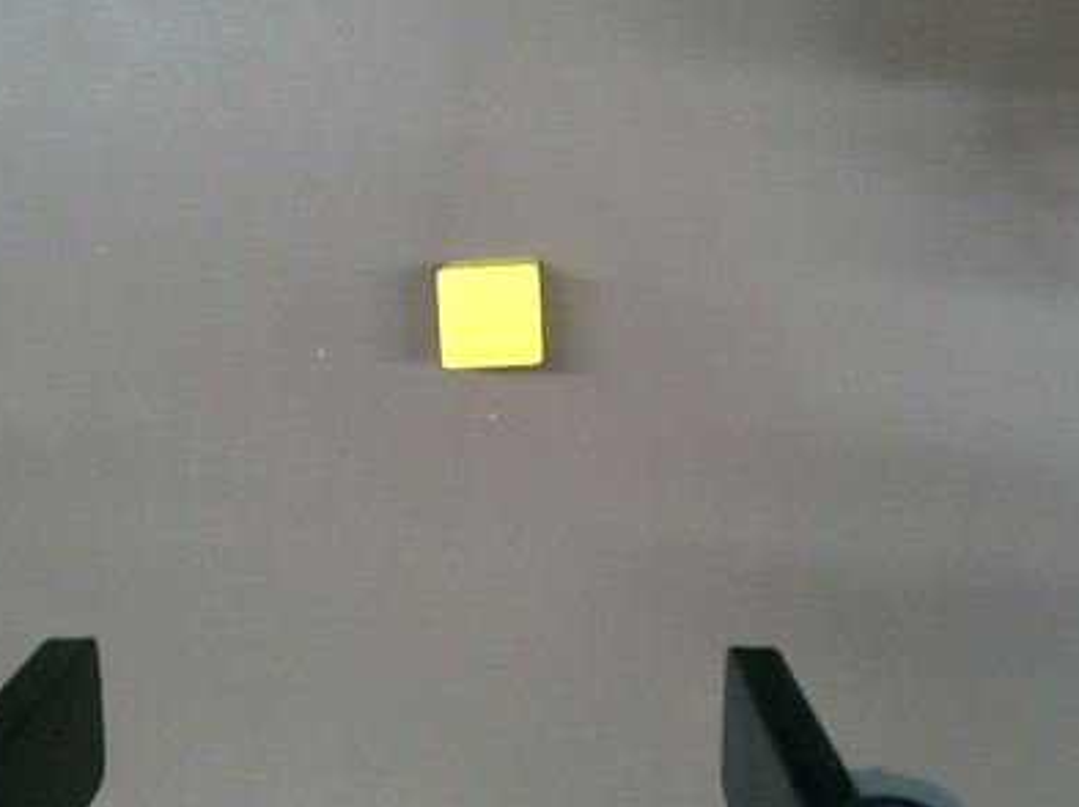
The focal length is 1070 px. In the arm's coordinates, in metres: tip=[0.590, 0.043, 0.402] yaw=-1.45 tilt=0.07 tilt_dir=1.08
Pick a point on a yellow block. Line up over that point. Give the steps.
Yellow block: at (490, 297)
Going straight down, the gripper lands at: (505, 354)
Error right in the image: about -0.008 m
Error up in the image: about 0.027 m
Image right, in the arm's axes = (cos(yaw), sin(yaw)) = (cos(-1.45), sin(-1.45)) = (0.121, -0.993)
Image up, in the arm's axes = (-sin(yaw), cos(yaw)) = (0.993, 0.121)
Move = error right * image right + error up * image up = -0.008 * (0.121, -0.993) + 0.027 * (0.993, 0.121) = (0.026, 0.011) m
Target = tip + move = (0.590, 0.043) + (0.026, 0.011) = (0.616, 0.054) m
Length of the move = sqrt(0.026^2 + 0.011^2) = 0.028 m
Lined up before moving (within 0.02 m)? 0.028 >= 0.02, so no
